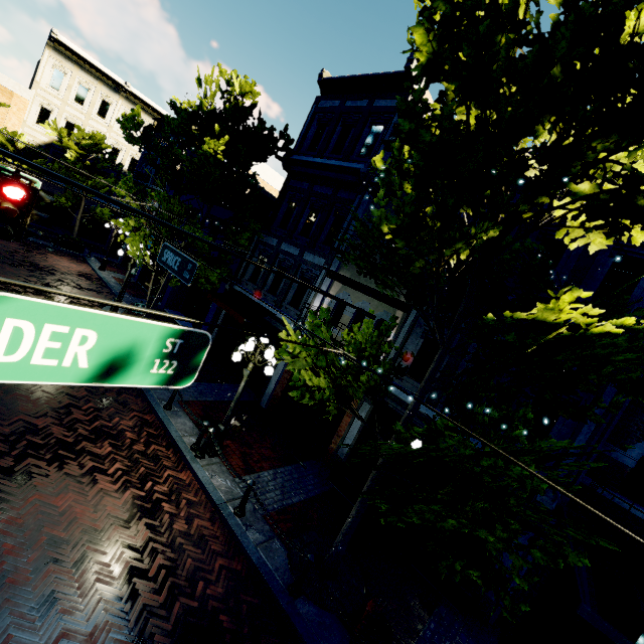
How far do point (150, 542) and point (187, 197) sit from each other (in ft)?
66.7

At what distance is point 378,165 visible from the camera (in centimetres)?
577

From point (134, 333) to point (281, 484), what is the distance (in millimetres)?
8387

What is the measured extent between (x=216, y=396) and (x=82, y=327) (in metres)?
11.1

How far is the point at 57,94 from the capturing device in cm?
2516

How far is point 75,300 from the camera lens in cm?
1522

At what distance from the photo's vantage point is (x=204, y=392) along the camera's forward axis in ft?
39.7

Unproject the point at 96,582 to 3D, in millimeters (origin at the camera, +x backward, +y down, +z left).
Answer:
(-5055, 4083, 3546)

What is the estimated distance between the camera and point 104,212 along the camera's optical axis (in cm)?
2303

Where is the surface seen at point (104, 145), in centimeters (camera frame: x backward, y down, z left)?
(-2139, -1173, 1447)

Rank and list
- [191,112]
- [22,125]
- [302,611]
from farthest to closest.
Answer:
[22,125] > [191,112] > [302,611]

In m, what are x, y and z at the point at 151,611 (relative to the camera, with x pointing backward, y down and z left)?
(-5.02, 4.51, 2.66)

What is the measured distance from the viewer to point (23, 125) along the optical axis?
24.5 meters

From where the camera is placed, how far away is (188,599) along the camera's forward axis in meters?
5.42

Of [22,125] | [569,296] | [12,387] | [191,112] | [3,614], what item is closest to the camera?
[569,296]

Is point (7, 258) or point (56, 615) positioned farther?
point (7, 258)

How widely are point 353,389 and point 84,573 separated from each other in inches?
203

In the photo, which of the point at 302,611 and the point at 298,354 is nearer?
the point at 298,354

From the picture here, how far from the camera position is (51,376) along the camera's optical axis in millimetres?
1807

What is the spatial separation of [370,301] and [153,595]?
31.0 ft

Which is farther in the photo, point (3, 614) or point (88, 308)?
point (3, 614)

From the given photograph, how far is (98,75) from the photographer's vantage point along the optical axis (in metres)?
26.1

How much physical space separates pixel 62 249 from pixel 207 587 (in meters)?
24.8
